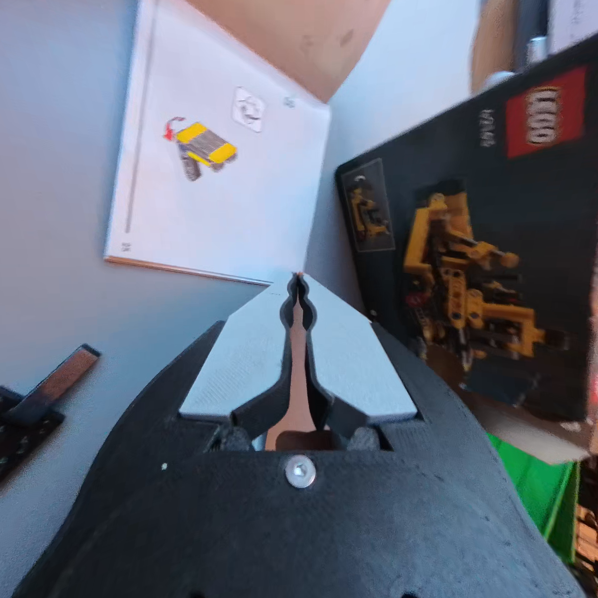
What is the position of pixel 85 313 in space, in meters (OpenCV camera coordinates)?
(-0.089, 0.006, 0.105)

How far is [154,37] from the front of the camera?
10.9 centimetres

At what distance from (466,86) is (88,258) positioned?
1.181 feet

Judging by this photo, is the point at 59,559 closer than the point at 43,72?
Yes

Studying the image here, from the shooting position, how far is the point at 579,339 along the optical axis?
0.098 m

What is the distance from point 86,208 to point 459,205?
6.36 inches

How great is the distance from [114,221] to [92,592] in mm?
115

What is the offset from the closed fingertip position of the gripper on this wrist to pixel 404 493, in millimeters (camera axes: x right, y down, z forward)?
(20, 50, -106)

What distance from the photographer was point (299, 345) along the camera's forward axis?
169 mm

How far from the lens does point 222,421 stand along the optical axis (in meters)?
0.063

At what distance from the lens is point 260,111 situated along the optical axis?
0.452ft

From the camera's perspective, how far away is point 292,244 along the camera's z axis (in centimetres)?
15.6

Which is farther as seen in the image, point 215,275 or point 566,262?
point 215,275

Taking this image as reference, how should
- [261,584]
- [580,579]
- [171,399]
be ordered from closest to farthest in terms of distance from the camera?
[261,584] < [171,399] < [580,579]

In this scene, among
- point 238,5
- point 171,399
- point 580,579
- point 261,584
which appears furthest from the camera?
point 580,579

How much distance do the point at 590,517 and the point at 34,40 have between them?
16.406 ft

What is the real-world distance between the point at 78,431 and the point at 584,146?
21.5cm

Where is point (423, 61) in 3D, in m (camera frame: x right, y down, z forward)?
(0.106, -0.202, 0.214)

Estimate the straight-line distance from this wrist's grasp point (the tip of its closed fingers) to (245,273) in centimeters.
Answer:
3.2

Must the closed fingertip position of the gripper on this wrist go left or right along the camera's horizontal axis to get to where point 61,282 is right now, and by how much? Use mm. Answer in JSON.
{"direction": "left", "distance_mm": 94}

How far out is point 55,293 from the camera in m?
0.099

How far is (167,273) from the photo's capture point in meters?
0.121

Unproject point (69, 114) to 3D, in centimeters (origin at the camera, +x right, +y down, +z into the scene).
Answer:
(-8.8, -7.1, 9.7)

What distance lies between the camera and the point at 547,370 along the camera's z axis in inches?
4.35

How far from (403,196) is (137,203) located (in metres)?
0.133

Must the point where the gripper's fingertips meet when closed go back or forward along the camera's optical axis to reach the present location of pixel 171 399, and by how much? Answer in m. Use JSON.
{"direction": "back", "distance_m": 0.085}

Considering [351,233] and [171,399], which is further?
[351,233]
